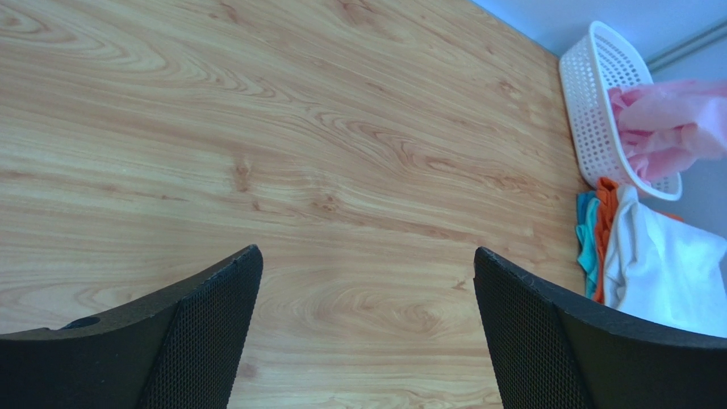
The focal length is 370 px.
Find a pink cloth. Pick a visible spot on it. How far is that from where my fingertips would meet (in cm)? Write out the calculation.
Where the fingertips would meet: pixel (366, 255), depth ≈ 14.9 cm
Pink cloth: pixel (670, 114), depth ≈ 58.2 cm
Ahead = object depth − fingertip depth = 58.2 − 14.9 = 43.3 cm
Right of the fingertips ≈ 48.3 cm
Down from the fingertips ≈ -16.9 cm
Total distance = √(ahead² + right² + down²) = √(43.3² + 48.3² + (-16.9)²) = 67.0 cm
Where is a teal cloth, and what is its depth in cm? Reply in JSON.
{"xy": [584, 229], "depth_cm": 61.8}
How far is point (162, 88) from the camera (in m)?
0.327
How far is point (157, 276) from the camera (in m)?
0.286
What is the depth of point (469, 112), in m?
0.560
